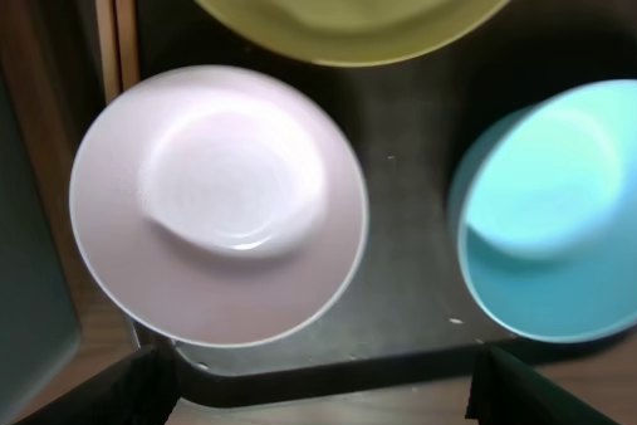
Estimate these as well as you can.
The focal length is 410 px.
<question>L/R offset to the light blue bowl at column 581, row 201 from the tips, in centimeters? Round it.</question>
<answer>For the fingers to line up with the light blue bowl at column 581, row 201, the hand should shift 15cm to the right.</answer>
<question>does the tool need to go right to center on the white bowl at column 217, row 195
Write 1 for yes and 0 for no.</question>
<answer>0</answer>
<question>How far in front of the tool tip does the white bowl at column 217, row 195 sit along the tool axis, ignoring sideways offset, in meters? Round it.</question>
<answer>Only counting the approach direction, the white bowl at column 217, row 195 is forward of the fingertip plane by 0.12m.</answer>
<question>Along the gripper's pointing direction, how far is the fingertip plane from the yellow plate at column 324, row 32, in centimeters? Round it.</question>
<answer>Only counting the approach direction, the yellow plate at column 324, row 32 is forward of the fingertip plane by 13cm.</answer>
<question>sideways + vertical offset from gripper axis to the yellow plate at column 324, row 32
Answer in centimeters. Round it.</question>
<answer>The alignment correction needed for the yellow plate at column 324, row 32 in the end effector's frame is 1cm to the right and 7cm up.</answer>
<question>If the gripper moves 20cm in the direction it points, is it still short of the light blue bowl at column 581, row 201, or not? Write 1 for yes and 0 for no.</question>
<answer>0</answer>
